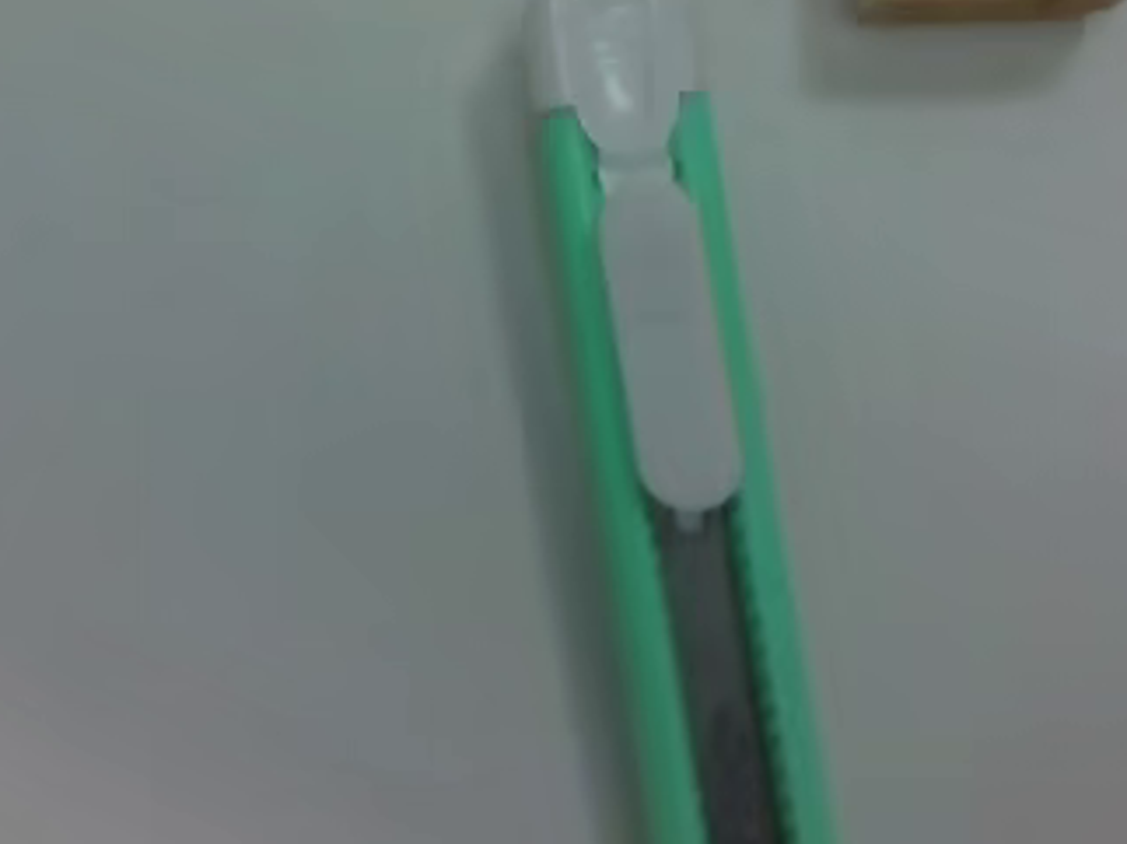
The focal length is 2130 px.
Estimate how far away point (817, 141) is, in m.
0.20
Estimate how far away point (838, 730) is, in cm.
19.0
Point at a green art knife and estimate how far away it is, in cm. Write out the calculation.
Location: (736, 821)
Edges: (591, 486), (768, 459)
Size in pixels = √((768 - 591)² + (486 - 459)²) = 179 px
Actual size ≈ 1.5 cm
Distance from the camera = focal length × actual size / size in pixels = 2130 × 1.5 / 179 = 17.8 cm
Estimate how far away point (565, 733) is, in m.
0.19
